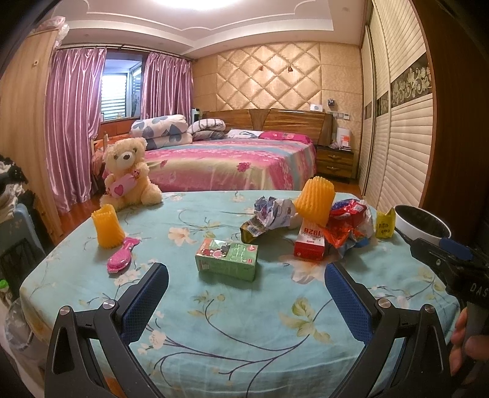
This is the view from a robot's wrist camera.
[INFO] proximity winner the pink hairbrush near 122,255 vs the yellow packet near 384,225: the pink hairbrush
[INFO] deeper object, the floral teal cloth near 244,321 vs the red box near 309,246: the red box
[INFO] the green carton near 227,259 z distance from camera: 300 millimetres
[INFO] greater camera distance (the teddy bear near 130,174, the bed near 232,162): the bed
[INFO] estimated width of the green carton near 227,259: 58 millimetres
